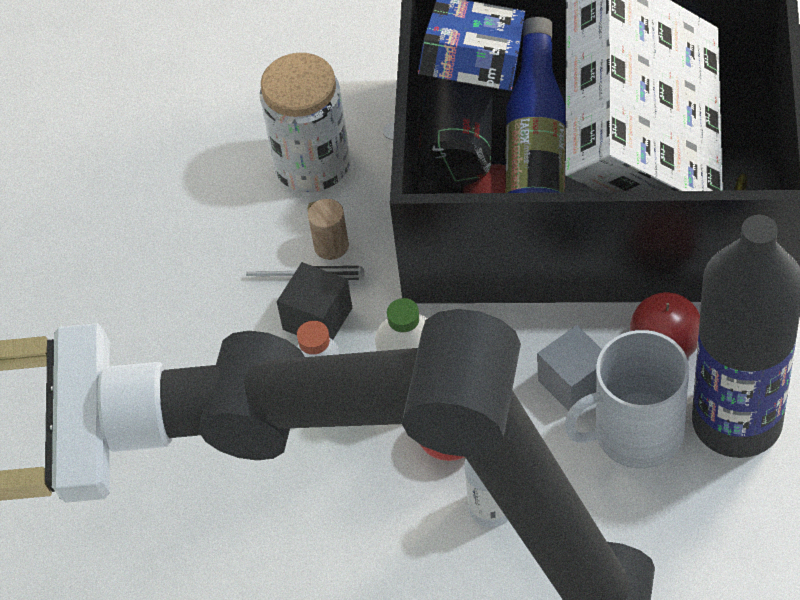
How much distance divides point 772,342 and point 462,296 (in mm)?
385

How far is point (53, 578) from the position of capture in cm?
195.2

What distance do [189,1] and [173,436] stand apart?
2.796 feet

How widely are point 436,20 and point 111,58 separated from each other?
1.497 feet

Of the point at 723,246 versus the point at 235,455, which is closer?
the point at 235,455

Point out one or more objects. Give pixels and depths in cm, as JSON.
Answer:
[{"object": "mug", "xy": [637, 381], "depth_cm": 199.6}, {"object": "jar", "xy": [305, 122], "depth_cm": 208.8}]

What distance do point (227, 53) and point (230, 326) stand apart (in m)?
0.370

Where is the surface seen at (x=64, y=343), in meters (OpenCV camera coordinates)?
(-0.271, 0.035, 1.660)

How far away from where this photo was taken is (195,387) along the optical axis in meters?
1.620

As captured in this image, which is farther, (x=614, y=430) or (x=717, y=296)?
(x=614, y=430)

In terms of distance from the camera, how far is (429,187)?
217.8 centimetres

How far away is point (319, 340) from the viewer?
1.941 metres

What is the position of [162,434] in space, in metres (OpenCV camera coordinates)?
(-0.187, 0.106, 1.623)

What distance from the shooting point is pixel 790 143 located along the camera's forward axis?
6.680 ft

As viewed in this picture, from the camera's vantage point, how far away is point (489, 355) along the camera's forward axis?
1.422 meters

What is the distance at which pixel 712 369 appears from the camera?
1868 mm

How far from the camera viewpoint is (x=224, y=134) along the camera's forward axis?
7.362ft

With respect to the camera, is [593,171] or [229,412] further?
[593,171]
